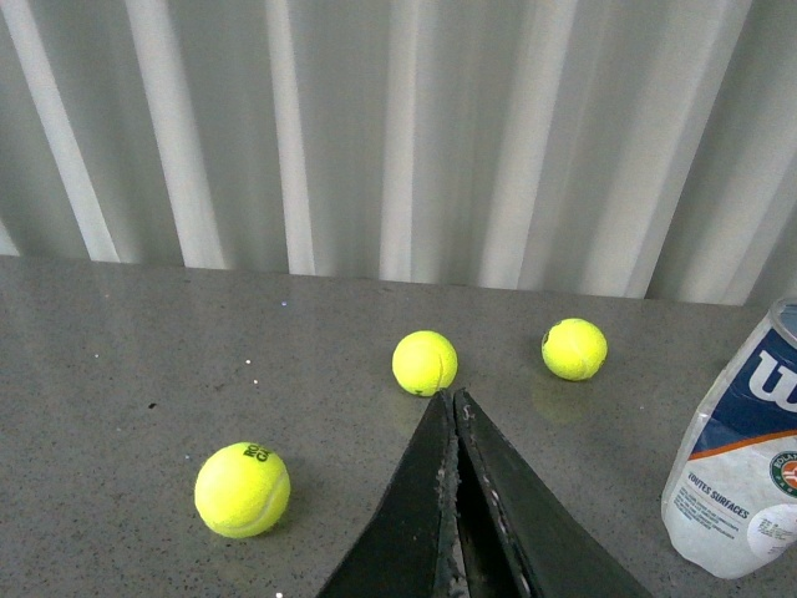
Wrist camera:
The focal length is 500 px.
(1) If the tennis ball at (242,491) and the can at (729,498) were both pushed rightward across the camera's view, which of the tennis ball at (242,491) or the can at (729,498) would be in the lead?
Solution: the can
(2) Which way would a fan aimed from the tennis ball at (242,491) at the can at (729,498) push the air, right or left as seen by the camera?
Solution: right
